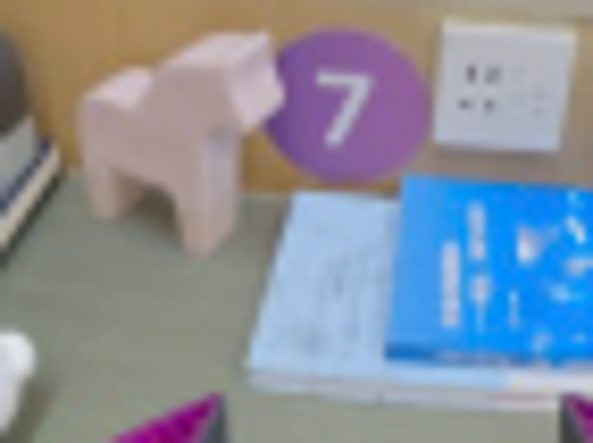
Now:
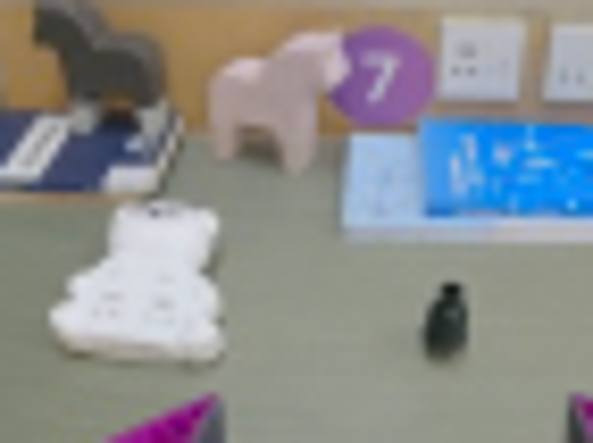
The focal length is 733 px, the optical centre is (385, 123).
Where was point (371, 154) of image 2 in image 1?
[320, 232]
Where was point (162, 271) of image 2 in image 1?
out of view
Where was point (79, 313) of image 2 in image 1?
out of view
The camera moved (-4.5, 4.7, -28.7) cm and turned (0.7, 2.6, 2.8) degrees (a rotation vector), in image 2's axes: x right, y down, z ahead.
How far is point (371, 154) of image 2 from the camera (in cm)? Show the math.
In image 1: (320, 232)
Lens distortion: small
Corrected for the turn = (320, 232) rotated by (-0.7, -2.6, -2.8) degrees = (292, 246)
Parallax in y = 246 − 154 = 92 px
Pixels from centre = 246 − 123 = 123 px
Depth = (focal length × move down − pixels from centre × move ahead) ÷ parallax = (733 × 4.7 − 123 × (-28.7)) ÷ 92 = (3445.1 − (-3530.1)) ÷ 92 = 6975.2 ÷ 92 = 75.8 cm
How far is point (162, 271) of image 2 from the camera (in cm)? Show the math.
In image 1: out of view, so can't triangulate
Estimated depth ≈ 54.2 cm
